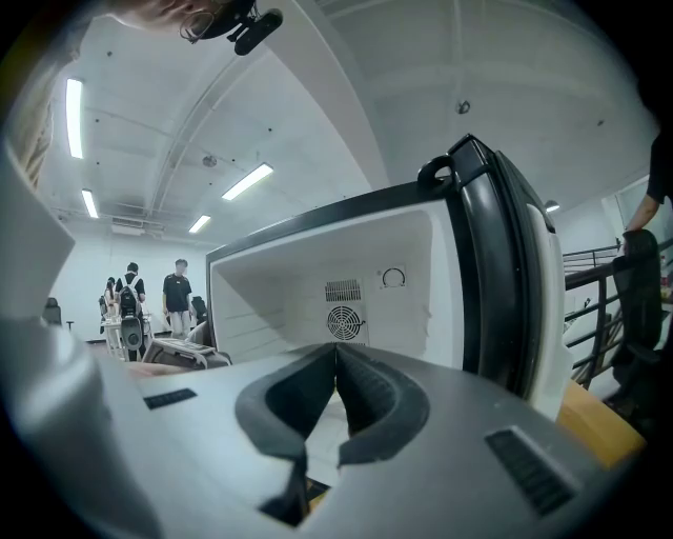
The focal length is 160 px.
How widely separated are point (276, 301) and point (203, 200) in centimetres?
469.6

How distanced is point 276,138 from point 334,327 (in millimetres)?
3114

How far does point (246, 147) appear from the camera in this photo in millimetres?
2189

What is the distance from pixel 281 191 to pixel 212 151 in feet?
6.066

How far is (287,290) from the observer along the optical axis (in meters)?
0.429

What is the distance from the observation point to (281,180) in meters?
3.275

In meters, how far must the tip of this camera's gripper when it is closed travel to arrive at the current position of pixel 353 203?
0.121

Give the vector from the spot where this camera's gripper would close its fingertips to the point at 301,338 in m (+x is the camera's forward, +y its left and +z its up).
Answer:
(0.294, 0.088, -0.138)

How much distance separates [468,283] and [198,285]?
634.8 centimetres

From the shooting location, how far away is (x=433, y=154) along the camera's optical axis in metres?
2.381

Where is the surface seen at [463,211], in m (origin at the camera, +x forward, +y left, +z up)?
(0.101, -0.099, 0.044)

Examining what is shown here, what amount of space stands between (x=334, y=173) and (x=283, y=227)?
374.9 cm

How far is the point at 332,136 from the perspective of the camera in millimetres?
2300

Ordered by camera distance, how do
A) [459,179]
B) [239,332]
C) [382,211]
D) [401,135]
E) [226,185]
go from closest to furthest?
[459,179], [382,211], [239,332], [401,135], [226,185]

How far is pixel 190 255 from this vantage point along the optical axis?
13.925ft

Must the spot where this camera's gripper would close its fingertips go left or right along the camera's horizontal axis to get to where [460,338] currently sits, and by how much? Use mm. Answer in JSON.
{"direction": "right", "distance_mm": 105}

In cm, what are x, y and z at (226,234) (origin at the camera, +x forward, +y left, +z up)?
(497.1, 394.4, 119.1)

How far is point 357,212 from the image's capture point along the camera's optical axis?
0.464ft

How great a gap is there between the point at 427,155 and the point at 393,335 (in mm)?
3544

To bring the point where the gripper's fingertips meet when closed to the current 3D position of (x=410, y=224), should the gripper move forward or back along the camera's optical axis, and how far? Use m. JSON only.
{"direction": "forward", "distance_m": 0.033}

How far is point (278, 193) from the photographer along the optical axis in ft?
12.164

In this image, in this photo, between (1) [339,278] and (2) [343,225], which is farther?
(1) [339,278]

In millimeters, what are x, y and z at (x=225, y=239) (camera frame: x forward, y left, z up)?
(4938, 3951, 994)

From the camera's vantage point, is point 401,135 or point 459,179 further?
point 401,135

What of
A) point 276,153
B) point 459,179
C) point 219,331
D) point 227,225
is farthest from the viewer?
point 227,225

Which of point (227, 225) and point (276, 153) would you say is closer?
point (276, 153)

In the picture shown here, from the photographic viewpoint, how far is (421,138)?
2090mm
